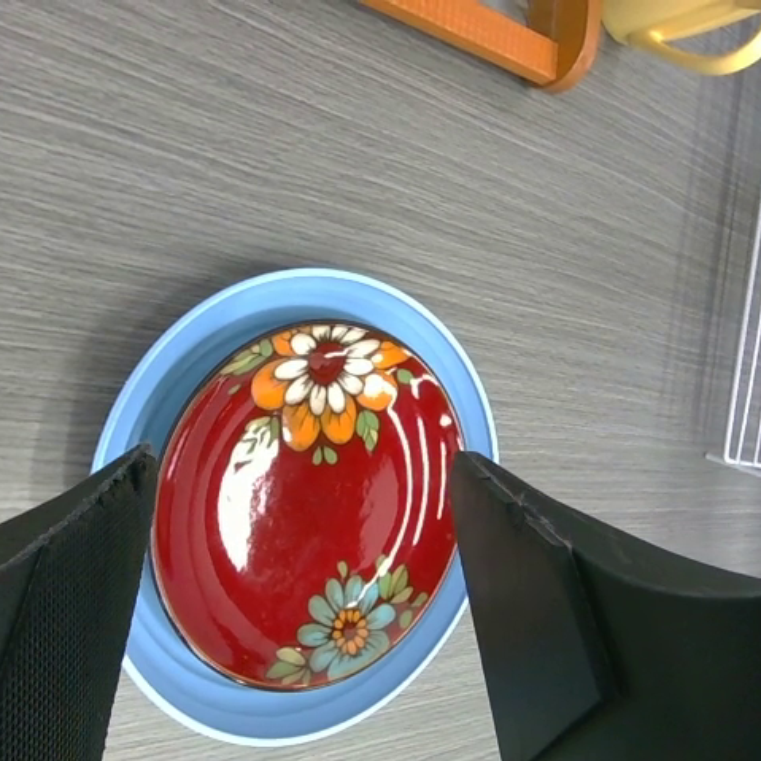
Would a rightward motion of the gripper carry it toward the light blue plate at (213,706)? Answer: no
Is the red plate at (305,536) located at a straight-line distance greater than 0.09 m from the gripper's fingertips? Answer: yes
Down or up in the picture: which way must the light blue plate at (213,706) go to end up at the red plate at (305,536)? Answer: up
